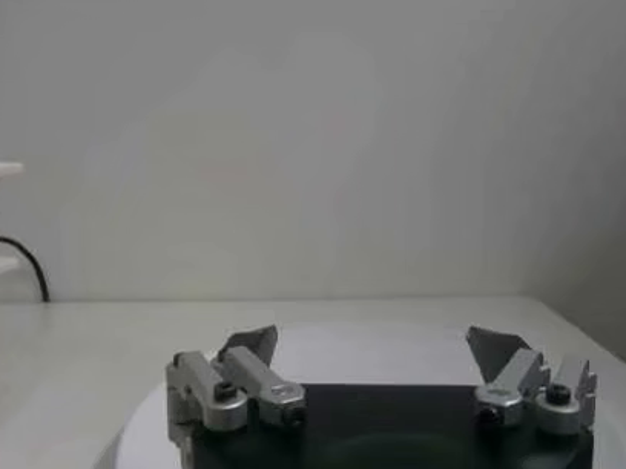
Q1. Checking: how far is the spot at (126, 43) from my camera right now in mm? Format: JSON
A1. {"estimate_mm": 616}

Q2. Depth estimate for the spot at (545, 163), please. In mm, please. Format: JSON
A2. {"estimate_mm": 639}

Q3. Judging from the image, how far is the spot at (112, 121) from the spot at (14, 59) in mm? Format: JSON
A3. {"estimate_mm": 132}

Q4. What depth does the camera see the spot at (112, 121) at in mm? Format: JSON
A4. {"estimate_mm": 633}

